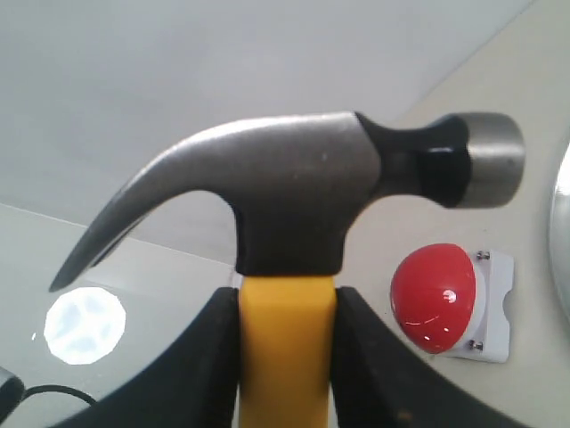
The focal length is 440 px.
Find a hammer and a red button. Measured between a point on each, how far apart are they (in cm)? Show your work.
Hammer: pixel (297, 177), depth ≈ 8.6 cm
Red button: pixel (432, 296), depth ≈ 34.8 cm
Gap in the image plane ≈ 14.1 cm
Depth gap = 34.8 − 8.6 = 26.2 cm
Straight-line distance = √(gap in the image plane² + depth gap²) = √(14.1² + 26.2²) = 29.8 cm
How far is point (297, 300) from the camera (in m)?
0.09
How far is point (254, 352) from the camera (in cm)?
9.6
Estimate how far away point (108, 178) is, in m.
1.12
